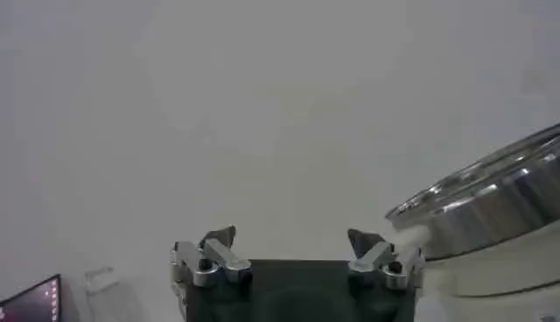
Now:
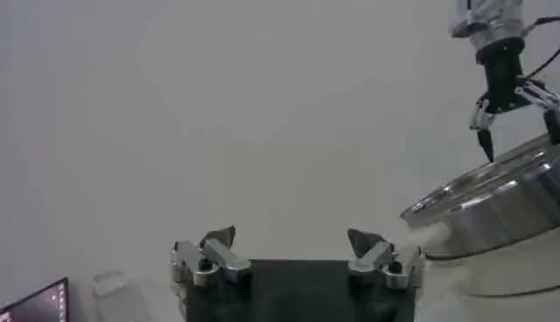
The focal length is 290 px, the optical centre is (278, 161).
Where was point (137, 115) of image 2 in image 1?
[129, 113]
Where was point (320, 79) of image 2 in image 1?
[313, 77]
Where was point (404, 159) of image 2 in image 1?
[395, 158]
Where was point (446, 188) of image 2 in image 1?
[432, 189]
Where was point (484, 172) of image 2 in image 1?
[469, 173]
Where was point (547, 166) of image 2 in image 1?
[525, 171]
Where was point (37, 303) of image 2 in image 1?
[30, 298]
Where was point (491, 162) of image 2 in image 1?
[477, 162]
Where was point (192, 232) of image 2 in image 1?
[183, 230]
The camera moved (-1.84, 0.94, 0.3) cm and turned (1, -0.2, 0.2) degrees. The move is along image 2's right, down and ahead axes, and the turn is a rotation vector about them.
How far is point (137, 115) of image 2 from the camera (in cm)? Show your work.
In image 1: (129, 113)
Lens distortion: small
Corrected for the turn = (129, 113) rotated by (-1, 0.2, -0.2) degrees = (131, 119)
Parallax in x = 131 - 137 = -6 px, too small to triangulate
Estimated depth ≈ 71.1 cm
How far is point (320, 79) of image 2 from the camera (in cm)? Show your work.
In image 1: (313, 77)
Lens distortion: small
Corrected for the turn = (313, 77) rotated by (-1, 0.2, -0.2) degrees = (314, 82)
Parallax in x = 314 - 320 = -6 px, too small to triangulate
Estimated depth ≈ 73.2 cm
